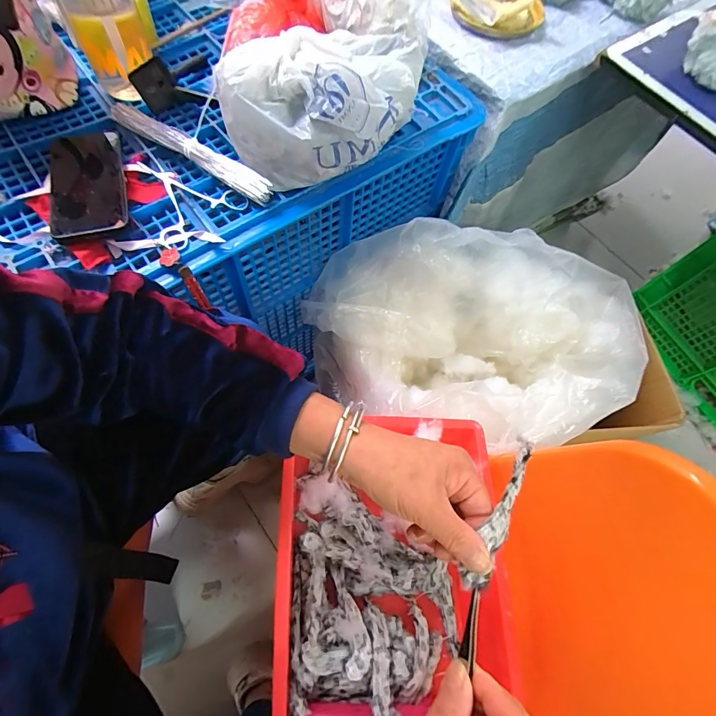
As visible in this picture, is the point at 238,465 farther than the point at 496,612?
Yes

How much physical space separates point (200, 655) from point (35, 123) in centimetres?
87.2

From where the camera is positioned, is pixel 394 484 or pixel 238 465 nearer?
pixel 394 484

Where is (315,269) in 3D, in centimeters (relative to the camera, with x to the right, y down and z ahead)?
(-6.7, -13.2, 59.0)

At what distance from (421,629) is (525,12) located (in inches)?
33.67

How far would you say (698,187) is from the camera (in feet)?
3.936

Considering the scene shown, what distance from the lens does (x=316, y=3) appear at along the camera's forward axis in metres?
0.514

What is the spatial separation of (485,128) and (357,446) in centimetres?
55.2

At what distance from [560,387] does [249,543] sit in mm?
633

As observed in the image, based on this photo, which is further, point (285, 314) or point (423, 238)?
point (285, 314)

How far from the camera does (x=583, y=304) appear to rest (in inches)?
25.57

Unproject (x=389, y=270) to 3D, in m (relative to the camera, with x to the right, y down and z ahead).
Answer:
(0.041, -0.118, 0.540)

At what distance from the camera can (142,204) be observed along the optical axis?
1.464 feet

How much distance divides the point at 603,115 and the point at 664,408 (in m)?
0.561

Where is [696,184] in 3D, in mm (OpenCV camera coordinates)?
(956, -490, 1192)

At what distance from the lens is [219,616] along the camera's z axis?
0.707m

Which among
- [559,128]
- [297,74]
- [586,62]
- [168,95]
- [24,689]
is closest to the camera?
[24,689]

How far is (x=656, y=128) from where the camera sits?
1.015 m

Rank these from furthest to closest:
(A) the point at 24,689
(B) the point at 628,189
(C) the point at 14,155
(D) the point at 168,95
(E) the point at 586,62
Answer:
1. (B) the point at 628,189
2. (E) the point at 586,62
3. (D) the point at 168,95
4. (C) the point at 14,155
5. (A) the point at 24,689

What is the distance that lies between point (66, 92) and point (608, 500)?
788 millimetres

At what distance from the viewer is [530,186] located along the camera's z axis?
2.771 feet

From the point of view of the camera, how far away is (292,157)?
435 mm

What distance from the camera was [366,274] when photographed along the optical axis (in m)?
0.549
